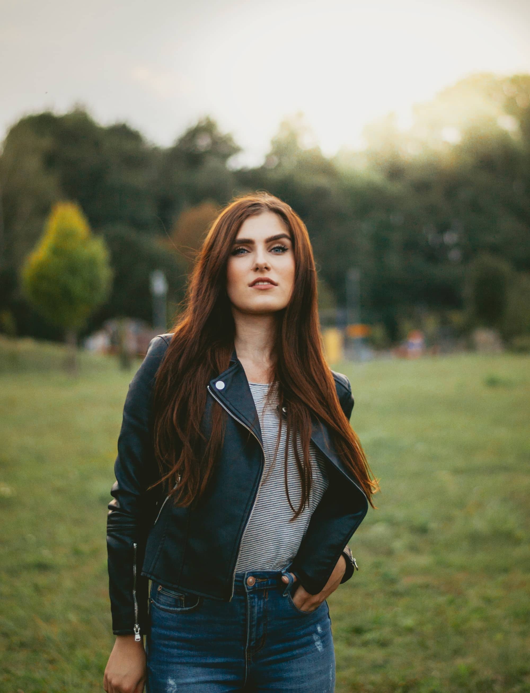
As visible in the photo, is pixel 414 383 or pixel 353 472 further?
pixel 414 383

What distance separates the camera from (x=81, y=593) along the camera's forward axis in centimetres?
461

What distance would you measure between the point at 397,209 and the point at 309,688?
53949 mm

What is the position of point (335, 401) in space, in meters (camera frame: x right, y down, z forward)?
(0.23, 0.18, 2.05)

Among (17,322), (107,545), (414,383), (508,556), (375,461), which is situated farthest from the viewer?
(17,322)

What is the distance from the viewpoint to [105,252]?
86.0 feet

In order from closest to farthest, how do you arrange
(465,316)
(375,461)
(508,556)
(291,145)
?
(508,556), (375,461), (465,316), (291,145)

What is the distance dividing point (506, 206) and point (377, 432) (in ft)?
149

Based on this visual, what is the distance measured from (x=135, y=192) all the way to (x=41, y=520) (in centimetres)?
3767

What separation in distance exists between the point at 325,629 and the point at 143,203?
1652 inches

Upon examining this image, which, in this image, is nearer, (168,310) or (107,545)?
(107,545)

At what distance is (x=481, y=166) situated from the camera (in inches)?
1996

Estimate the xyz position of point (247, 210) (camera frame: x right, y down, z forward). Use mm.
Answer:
(-59, -453, 2076)

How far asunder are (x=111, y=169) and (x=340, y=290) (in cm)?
2061

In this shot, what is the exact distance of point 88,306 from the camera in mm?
25562

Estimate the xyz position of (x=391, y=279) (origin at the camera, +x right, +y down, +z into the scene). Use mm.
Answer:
(10533, -5637, 52250)

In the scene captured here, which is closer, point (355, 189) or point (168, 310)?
point (168, 310)

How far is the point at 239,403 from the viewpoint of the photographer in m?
1.86

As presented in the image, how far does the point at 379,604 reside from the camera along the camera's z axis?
177 inches

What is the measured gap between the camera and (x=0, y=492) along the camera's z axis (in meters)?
7.27

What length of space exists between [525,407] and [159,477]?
12.5 m

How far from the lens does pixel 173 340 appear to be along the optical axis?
1962mm

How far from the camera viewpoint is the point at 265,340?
2.12 metres
